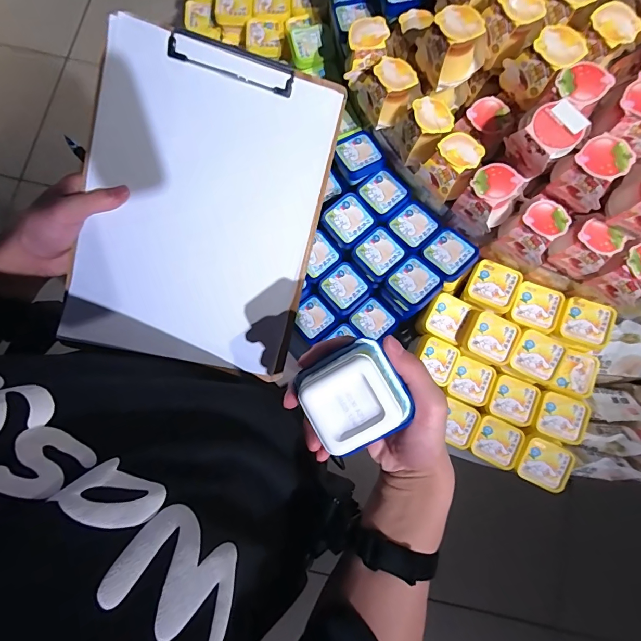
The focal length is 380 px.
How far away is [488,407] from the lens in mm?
628

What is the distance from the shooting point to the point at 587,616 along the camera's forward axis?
55.55 inches

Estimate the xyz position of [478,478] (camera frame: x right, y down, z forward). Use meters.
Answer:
(0.817, 0.819, 1.965)

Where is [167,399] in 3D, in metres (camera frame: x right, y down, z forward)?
(-0.119, 0.061, 0.294)

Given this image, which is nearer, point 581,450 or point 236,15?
point 581,450

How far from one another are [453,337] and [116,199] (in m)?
0.51

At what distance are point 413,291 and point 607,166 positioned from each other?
10.87 inches

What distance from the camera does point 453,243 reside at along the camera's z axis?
60.9cm

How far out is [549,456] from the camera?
0.60 metres

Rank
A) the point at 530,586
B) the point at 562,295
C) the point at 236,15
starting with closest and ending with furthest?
the point at 562,295, the point at 236,15, the point at 530,586

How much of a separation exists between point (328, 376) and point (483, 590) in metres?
1.75

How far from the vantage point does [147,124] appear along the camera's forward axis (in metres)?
0.37

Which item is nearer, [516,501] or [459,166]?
[459,166]

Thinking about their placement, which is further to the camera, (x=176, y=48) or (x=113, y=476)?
(x=176, y=48)

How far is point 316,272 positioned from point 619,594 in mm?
1848

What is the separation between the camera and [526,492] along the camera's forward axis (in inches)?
72.72

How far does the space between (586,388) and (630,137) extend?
0.37m

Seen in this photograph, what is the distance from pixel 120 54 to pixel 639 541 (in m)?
2.35

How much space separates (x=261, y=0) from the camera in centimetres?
72.9

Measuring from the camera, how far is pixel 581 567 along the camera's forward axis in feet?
5.18

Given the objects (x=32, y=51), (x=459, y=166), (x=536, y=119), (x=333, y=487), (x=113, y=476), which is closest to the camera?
(x=113, y=476)

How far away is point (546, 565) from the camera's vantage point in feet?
5.22

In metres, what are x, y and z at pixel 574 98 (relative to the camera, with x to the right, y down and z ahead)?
(0.307, -0.269, 0.459)
